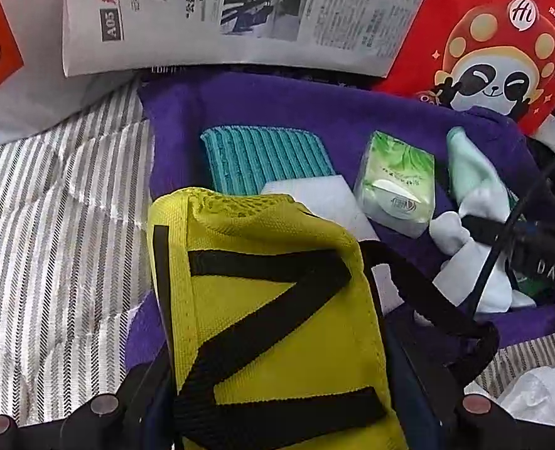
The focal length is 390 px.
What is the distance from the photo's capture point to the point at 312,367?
0.326ft

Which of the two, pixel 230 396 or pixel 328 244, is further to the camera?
pixel 328 244

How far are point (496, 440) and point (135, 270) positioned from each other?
19.9cm

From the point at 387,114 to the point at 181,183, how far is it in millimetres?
200

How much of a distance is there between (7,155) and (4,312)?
12.4 centimetres

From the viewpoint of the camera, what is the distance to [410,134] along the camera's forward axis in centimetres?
33.2

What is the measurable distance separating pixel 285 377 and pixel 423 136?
30.2 cm

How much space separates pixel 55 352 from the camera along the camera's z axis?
173 millimetres

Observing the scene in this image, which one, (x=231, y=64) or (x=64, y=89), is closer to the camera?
(x=64, y=89)

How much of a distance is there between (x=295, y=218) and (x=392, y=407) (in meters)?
0.064

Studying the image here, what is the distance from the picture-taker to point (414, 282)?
0.128m

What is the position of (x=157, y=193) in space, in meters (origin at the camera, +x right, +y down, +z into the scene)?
(-0.064, -0.017, 0.198)

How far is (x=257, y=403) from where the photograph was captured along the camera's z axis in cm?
9.0

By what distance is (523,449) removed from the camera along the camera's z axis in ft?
0.195

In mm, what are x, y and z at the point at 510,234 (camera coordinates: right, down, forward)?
(139, 5, 201)

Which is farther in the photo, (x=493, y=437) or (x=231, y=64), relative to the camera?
(x=231, y=64)

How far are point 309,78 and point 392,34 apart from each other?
80 millimetres

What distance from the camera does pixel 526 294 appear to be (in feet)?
0.827

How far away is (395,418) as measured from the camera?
0.095 meters

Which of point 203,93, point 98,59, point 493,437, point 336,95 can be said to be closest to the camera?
point 493,437

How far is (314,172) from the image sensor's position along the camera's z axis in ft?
0.842

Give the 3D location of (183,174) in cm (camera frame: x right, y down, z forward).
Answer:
(-5.3, -2.8, 21.2)

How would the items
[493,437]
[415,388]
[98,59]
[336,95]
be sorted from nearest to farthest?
[493,437]
[415,388]
[98,59]
[336,95]
